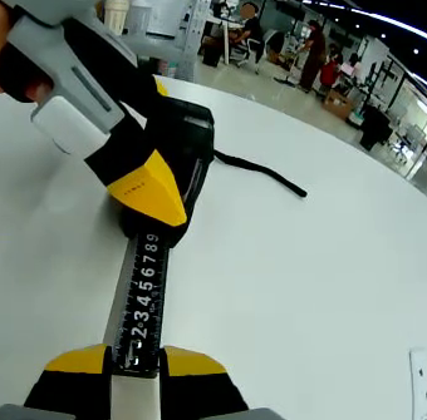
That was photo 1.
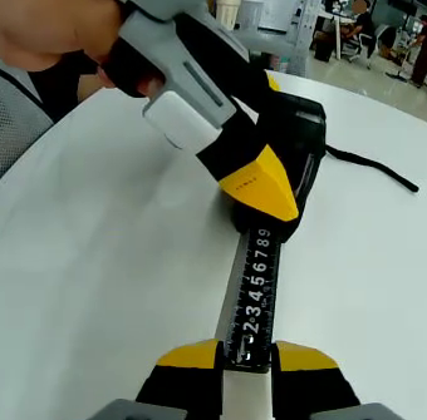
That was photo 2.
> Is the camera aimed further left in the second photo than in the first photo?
Yes.
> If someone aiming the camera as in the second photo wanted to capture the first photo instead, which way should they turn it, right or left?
Right.
